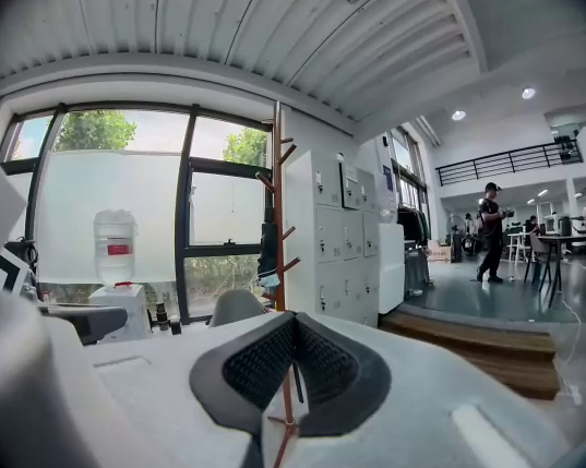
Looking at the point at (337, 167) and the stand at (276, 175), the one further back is the point at (337, 167).
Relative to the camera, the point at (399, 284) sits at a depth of 1.72 metres.
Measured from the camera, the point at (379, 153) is 2.58 metres away.
